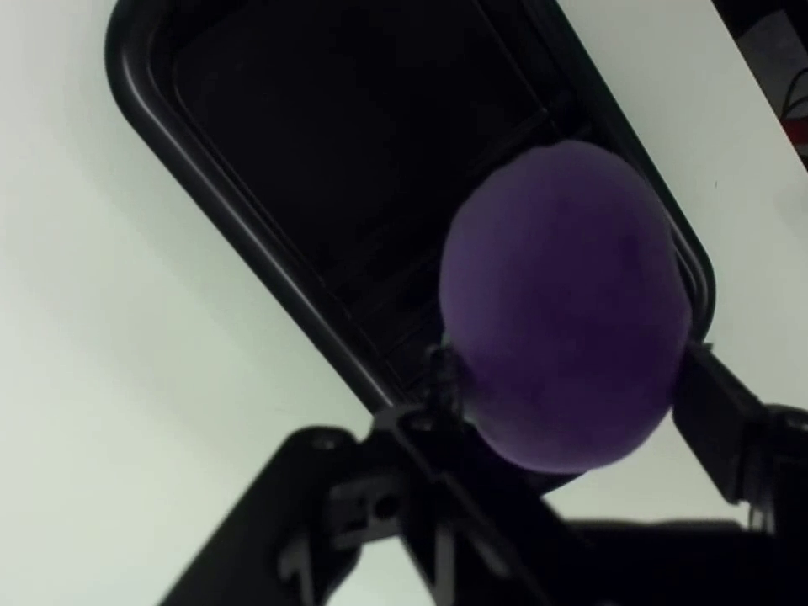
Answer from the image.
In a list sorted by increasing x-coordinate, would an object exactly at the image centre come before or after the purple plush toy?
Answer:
Before
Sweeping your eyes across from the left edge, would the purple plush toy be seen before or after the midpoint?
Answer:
After
